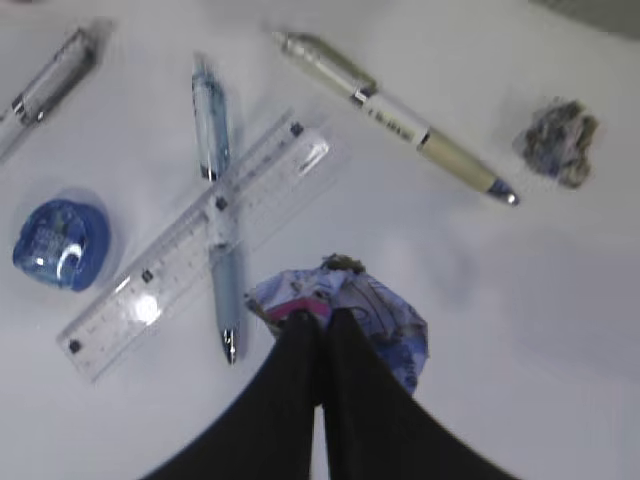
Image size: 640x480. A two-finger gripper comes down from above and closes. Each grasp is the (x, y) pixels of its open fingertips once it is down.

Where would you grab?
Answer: [[66, 311], [75, 179]]

